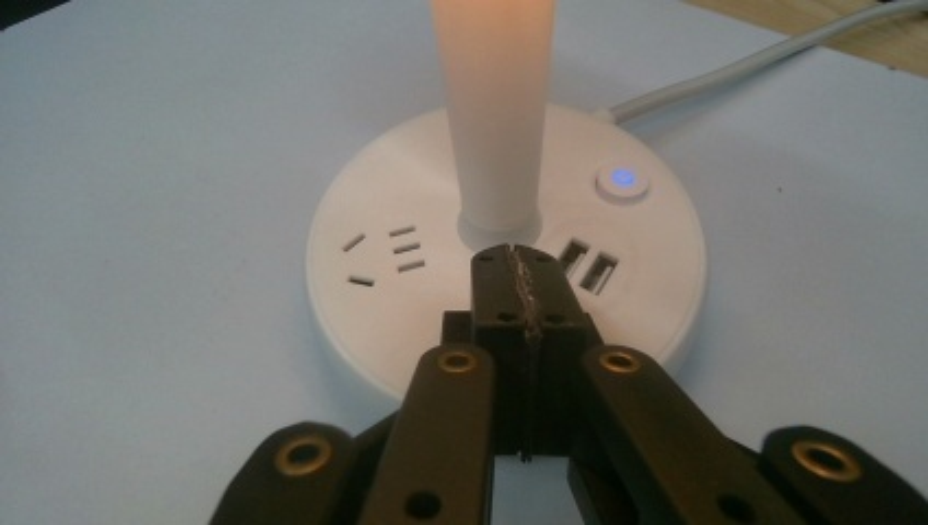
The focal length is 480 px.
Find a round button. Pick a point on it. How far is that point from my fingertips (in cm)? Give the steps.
Where the fingertips would meet: at (500, 290), depth ≈ 11.2 cm
Round button: at (622, 184), depth ≈ 14.1 cm
Forward = object depth - fingertip depth = 14.1 - 11.2 = 2.9 cm
Right of the fingertips ≈ 3.9 cm
Down from the fingertips ≈ -3.0 cm
Distance = sqrt(forward^2 + right^2 + down^2) = sqrt(2.9^2 + 3.9^2 + (-3.0)^2) = 5.7 cm
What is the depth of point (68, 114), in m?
0.229
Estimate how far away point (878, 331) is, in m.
0.144
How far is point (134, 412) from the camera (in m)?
0.144
